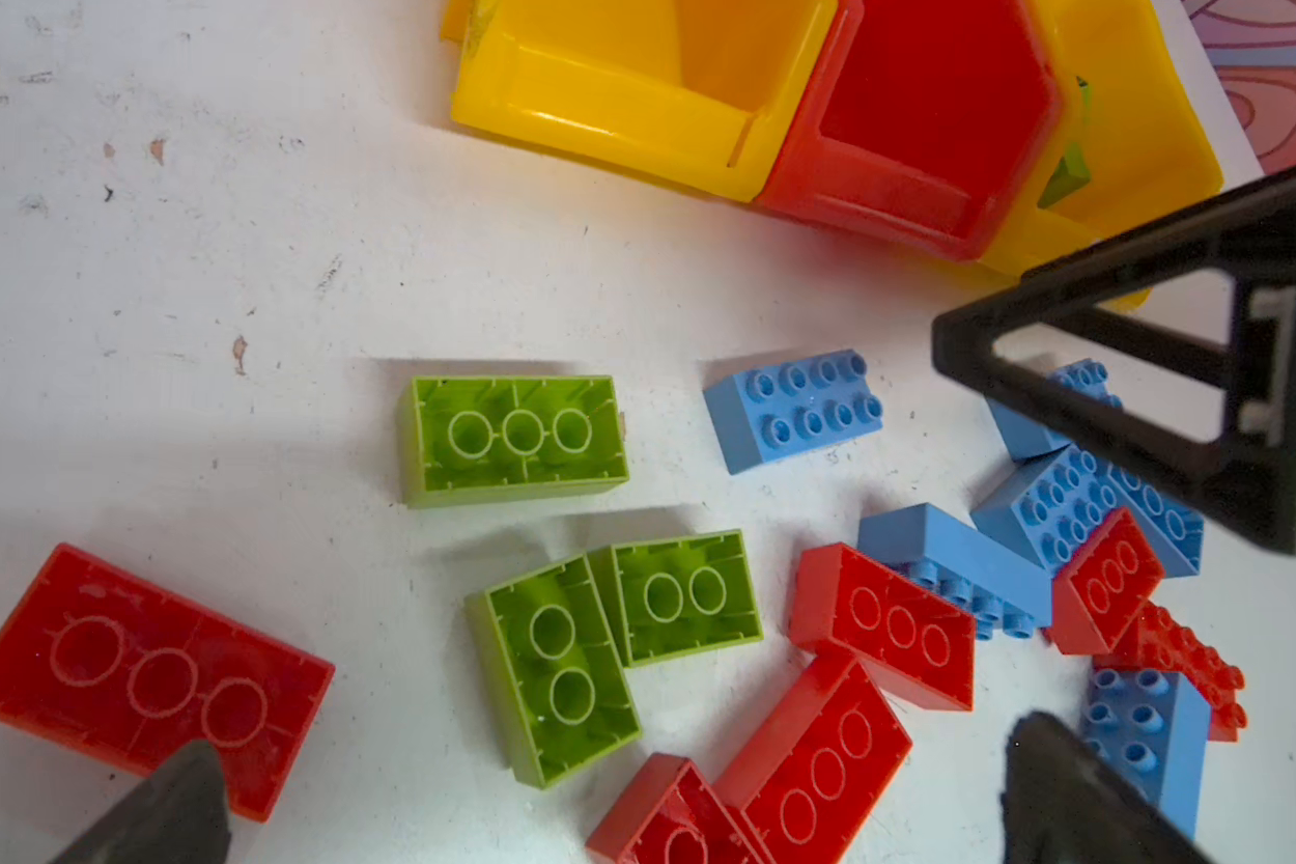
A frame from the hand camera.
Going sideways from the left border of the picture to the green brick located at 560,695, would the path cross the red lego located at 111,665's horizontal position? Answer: yes
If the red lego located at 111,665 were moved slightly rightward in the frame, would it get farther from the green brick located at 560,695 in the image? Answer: no
